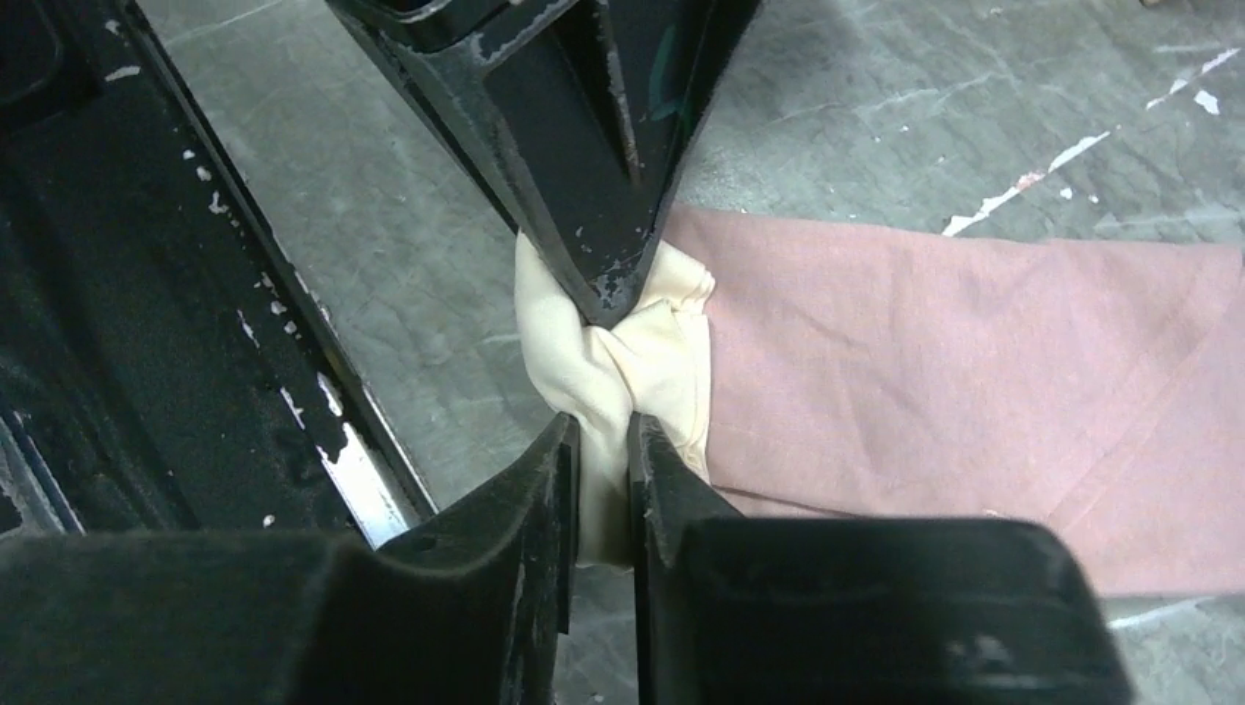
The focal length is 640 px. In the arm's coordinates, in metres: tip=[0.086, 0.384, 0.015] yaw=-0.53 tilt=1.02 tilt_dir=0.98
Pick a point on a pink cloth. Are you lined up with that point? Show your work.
Pink cloth: at (962, 378)
Spot straight below the gripper: (609, 429)
Error right in the image ~ 0.094 m
Error up in the image ~ 0.013 m
Image right, in the arm's axes = (cos(yaw), sin(yaw)) = (cos(-0.53), sin(-0.53)) = (0.863, -0.506)
Image up, in the arm's axes = (-sin(yaw), cos(yaw)) = (0.506, 0.863)
Move = error right * image right + error up * image up = 0.094 * (0.863, -0.506) + 0.013 * (0.506, 0.863) = (0.088, -0.036) m
New position = tip + move = (0.086, 0.384) + (0.088, -0.036) = (0.174, 0.348) m
Length of the move = sqrt(0.088**2 + (-0.036)**2) = 0.095 m
Lined up (within 0.02 m)? 0.095 >= 0.02, so no
